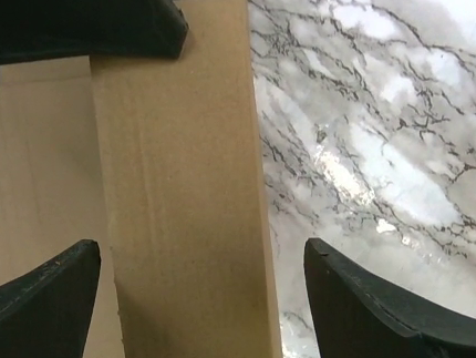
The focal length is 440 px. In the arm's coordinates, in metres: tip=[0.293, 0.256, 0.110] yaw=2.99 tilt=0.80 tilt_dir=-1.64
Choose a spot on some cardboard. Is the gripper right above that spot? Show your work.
Cardboard: pixel (11, 155)
Spot straight below the gripper: (200, 248)
Offset right in the picture: about -0.115 m
Offset up in the picture: about 0.033 m
Picture right, in the arm's axes = (cos(yaw), sin(yaw)) = (cos(2.99), sin(2.99)) = (-0.989, 0.151)
Picture up, in the arm's axes = (-sin(yaw), cos(yaw)) = (-0.151, -0.989)
Move = offset right * picture right + offset up * picture up = -0.115 * (-0.989, 0.151) + 0.033 * (-0.151, -0.989) = (0.109, -0.050) m
Target = tip + move = (0.293, 0.256) + (0.109, -0.050) = (0.402, 0.206) m
Distance to move = sqrt(0.109^2 + (-0.050)^2) = 0.120 m
Lined up (within 0.02 m)? 0.120 >= 0.02, so no
